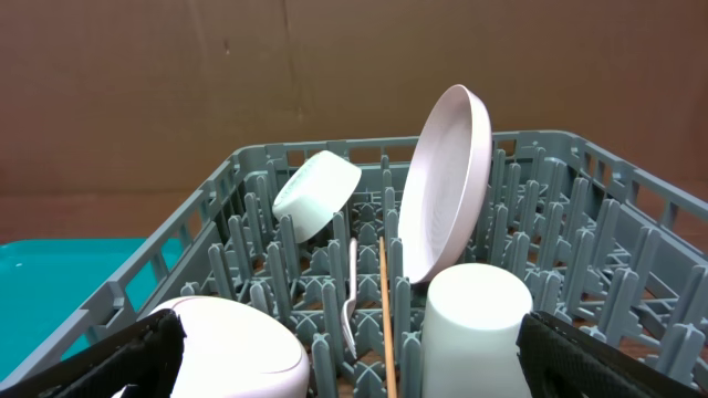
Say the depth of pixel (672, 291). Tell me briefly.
Maybe 0.325 m.
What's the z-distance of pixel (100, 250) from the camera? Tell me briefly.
Close to 0.483 m.
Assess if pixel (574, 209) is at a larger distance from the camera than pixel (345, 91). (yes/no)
No
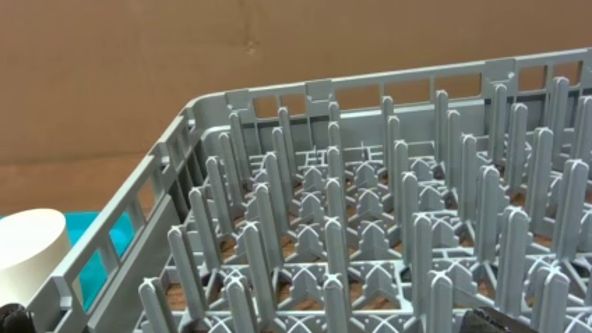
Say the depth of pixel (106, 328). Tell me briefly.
Maybe 0.235 m.
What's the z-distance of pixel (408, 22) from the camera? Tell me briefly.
Close to 0.561 m.
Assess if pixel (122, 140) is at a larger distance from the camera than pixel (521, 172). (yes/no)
Yes
